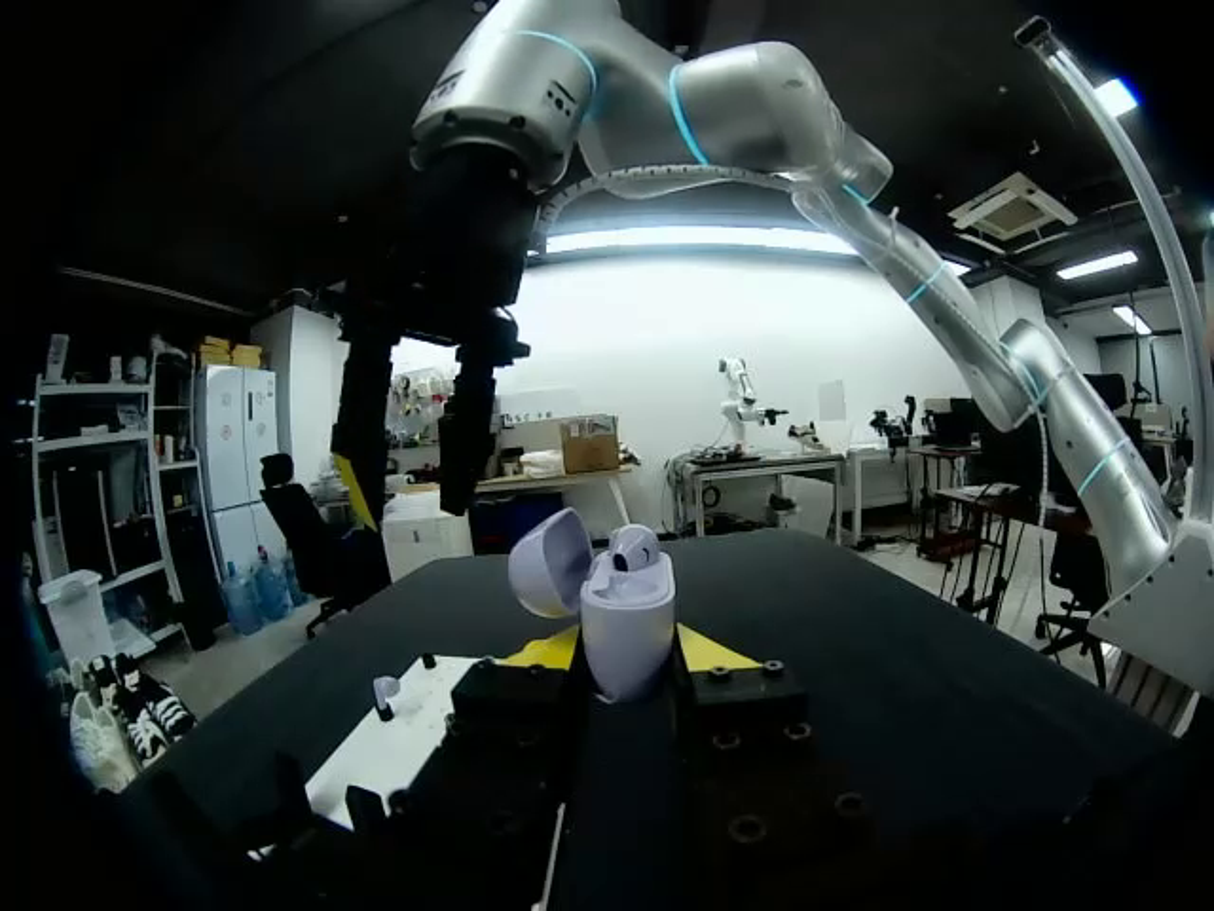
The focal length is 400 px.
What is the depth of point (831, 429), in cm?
247.5
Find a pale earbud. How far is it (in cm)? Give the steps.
Pixel: (634, 549)
Opposite edges: (609, 547), (659, 547)
Size in the image = 659 - 609 = 50 px
Physical size: about 1.4 cm
Distance = focal length * physical size / size in the image = 400 * 1.4 / 50 = 11.2 cm
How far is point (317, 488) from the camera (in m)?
2.475
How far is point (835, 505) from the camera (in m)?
2.372
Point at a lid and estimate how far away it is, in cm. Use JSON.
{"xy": [551, 558], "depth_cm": 10.4}
